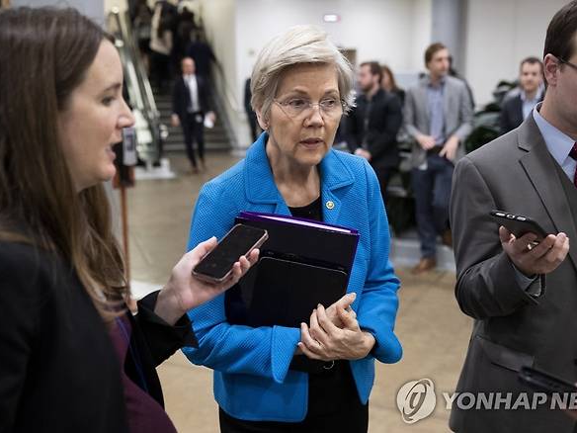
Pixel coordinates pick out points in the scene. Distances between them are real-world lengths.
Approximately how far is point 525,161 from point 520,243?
1.03 feet

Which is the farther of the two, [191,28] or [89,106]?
[191,28]

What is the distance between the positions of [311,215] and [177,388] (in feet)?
8.41

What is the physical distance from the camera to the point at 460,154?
21.3ft

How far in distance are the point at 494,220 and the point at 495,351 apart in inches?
13.9

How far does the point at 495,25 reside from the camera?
12913 mm

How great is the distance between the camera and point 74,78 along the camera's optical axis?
1.20 m

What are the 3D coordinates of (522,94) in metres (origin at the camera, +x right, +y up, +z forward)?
(2.08, 1.08, 6.29)

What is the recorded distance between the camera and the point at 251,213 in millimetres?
1749

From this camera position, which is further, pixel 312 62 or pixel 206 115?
pixel 206 115

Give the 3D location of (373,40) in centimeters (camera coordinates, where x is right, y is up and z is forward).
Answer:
(196, 404, 1626)

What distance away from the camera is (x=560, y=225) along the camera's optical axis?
176cm

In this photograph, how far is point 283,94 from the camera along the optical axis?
1.82m

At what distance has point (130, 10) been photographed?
17.5 m

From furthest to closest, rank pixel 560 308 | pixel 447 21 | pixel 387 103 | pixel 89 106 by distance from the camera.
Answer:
pixel 447 21, pixel 387 103, pixel 560 308, pixel 89 106

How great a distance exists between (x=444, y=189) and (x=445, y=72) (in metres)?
1.07

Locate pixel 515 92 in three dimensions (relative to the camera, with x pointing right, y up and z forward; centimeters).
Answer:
(206, 113, 645)

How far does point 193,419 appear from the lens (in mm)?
3800

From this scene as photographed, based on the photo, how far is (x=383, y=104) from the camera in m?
6.66

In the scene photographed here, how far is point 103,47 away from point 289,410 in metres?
1.02

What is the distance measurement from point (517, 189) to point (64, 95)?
1149 mm

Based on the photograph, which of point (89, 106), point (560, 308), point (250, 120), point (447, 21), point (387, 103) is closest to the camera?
point (89, 106)

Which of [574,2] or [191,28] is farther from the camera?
[191,28]
